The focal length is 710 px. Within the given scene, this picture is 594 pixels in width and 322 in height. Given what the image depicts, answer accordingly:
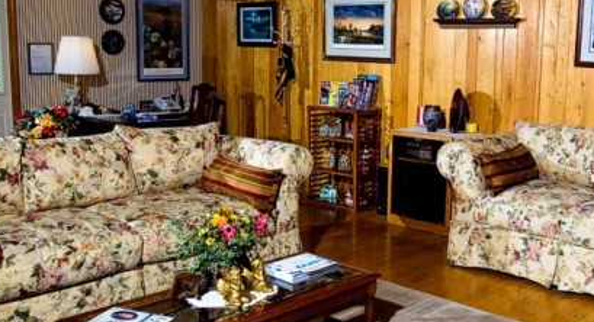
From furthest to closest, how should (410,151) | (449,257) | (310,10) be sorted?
(310,10), (410,151), (449,257)

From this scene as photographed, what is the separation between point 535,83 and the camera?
17.2 ft

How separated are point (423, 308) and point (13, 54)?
476cm

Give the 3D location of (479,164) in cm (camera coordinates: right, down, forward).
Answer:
(117, 2, 447)

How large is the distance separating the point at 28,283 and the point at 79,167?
3.18 feet

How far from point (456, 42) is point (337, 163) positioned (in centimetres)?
153

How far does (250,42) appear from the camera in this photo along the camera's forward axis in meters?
7.51

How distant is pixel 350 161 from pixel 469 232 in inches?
75.4

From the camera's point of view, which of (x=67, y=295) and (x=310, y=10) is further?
(x=310, y=10)

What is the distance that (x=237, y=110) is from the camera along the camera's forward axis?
778 centimetres

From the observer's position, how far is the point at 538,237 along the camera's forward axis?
13.8 feet

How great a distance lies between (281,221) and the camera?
14.6 ft

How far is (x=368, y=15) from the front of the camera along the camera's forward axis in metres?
6.27

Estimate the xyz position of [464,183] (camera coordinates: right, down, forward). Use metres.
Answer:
(1.07, 0.14, 4.48)

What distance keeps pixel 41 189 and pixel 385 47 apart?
3.29 m

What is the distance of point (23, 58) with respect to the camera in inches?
271

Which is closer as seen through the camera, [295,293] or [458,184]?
[295,293]

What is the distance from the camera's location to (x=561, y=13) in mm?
5028

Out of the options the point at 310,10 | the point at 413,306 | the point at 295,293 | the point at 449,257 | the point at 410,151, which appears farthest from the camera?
the point at 310,10

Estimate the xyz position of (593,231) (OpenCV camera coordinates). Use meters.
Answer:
(1.68, 0.40, 3.92)

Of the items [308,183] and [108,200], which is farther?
[308,183]

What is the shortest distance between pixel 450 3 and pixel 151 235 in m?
3.13

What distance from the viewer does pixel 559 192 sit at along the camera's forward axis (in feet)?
14.3
